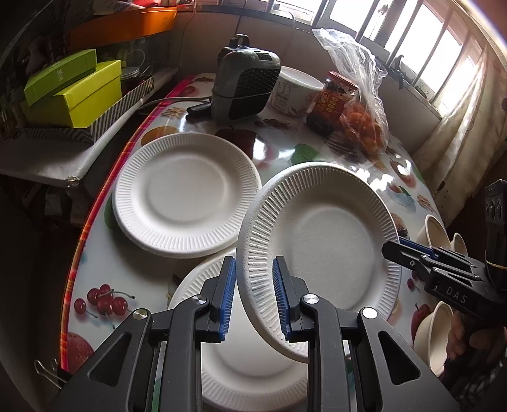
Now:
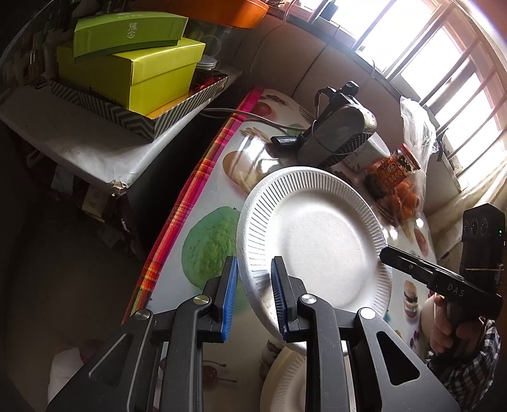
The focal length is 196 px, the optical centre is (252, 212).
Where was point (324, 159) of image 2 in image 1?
[229, 107]
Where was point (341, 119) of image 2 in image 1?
[227, 66]
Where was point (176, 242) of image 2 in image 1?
[103, 203]
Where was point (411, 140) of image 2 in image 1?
[345, 68]
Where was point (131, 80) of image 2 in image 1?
[68, 107]
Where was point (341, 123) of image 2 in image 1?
[228, 69]
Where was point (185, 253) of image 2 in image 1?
[107, 208]
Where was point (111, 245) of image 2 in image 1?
hidden
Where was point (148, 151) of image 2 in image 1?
[91, 151]
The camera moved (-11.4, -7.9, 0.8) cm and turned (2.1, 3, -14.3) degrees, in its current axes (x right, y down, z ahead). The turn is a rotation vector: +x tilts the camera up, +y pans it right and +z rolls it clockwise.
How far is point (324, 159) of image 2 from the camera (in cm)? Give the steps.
Match in image 1: (229, 107)
Lens distortion: too large to triangulate
Depth by eye ≈ 26.5 cm
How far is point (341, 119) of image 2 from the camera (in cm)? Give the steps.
Match in image 1: (227, 66)
Lens distortion: too large to triangulate
Depth by eye ≈ 21.2 cm
